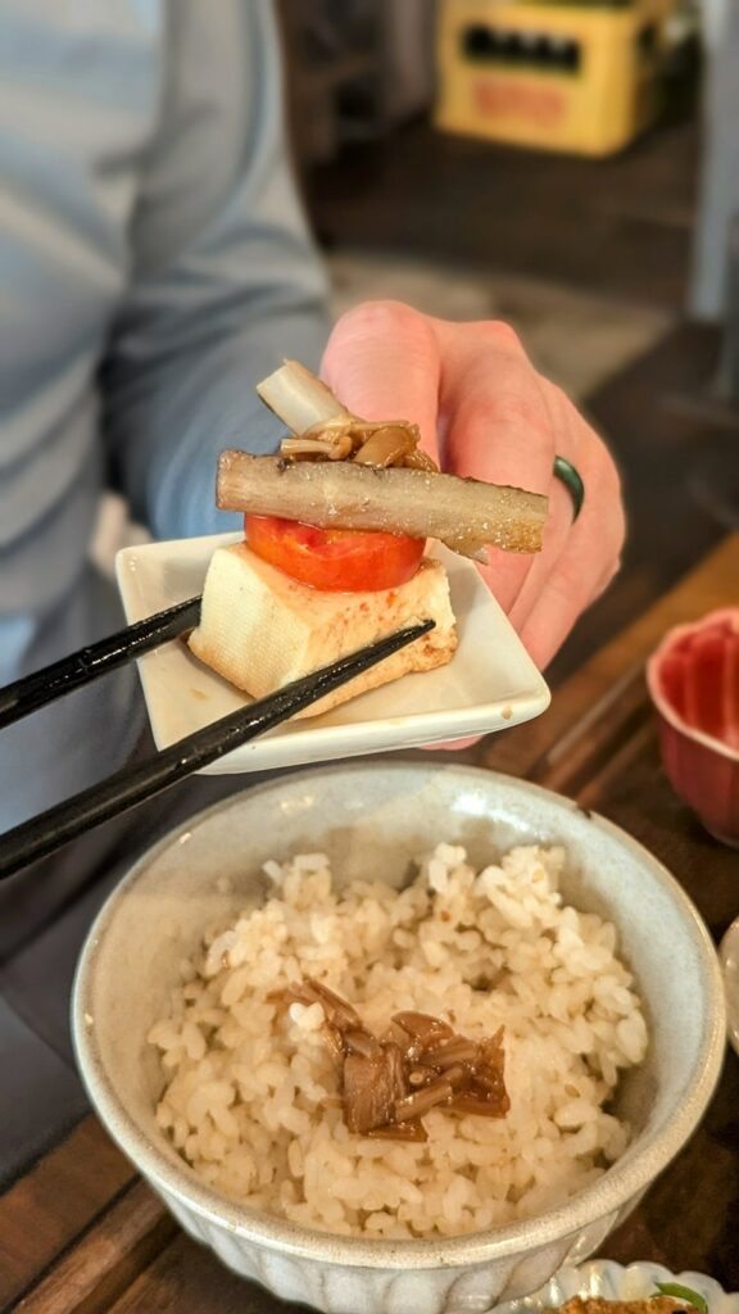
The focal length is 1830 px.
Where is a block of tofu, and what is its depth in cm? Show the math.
Pixel: (313, 624)
Endpoints: (200, 621), (456, 630)
Span in pixels = √((456 − 200)² + (630 − 621)²) = 256 px
Physical span ≈ 5.1 cm
Distance = focal length × physical span ÷ span in pixels = 1830 × 5.1 ÷ 256 = 36.5 cm
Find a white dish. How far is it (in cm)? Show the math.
Pixel: (365, 719)
Endpoints: (144, 656), (545, 699)
Span in pixels = √((545 − 144)² + (699 − 656)²) = 403 px
Physical span ≈ 8.1 cm
Distance = focal length × physical span ÷ span in pixels = 1830 × 8.1 ÷ 403 = 36.8 cm
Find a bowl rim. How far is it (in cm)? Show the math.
Pixel: (403, 1250)
Endpoints: (87, 1092), (719, 1077)
Span in pixels = √((719 − 87)² + (1092 − 1077)²) = 632 px
Physical span ≈ 11.3 cm
Distance = focal length × physical span ÷ span in pixels = 1830 × 11.3 ÷ 632 = 32.7 cm
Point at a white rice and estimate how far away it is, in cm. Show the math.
Pixel: (385, 970)
Endpoints: (168, 1084), (638, 1009)
Span in pixels = √((638 − 168)² + (1084 − 1009)²) = 476 px
Physical span ≈ 9.9 cm
Distance = focal length × physical span ÷ span in pixels = 1830 × 9.9 ÷ 476 = 38.1 cm
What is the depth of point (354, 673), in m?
0.359
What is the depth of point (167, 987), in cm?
38.9
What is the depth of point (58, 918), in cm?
48.6
